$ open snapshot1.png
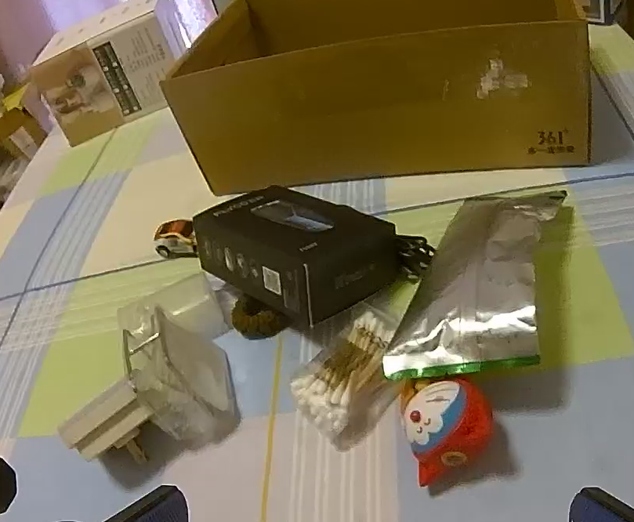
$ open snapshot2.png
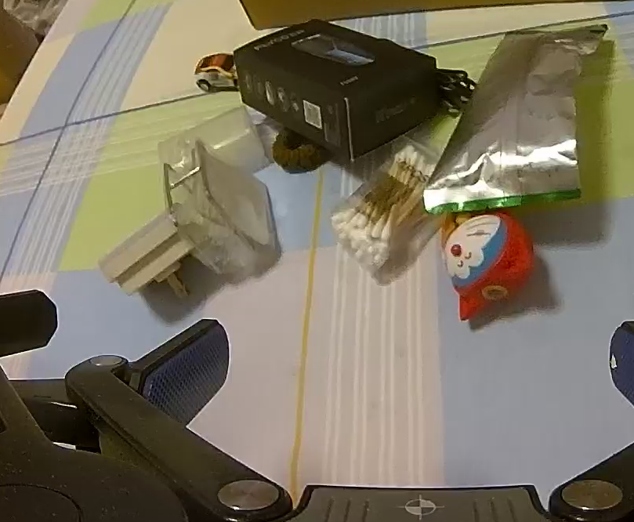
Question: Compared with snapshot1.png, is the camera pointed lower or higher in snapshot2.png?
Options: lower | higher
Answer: lower

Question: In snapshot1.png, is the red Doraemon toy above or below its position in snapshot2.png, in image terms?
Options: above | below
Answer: below

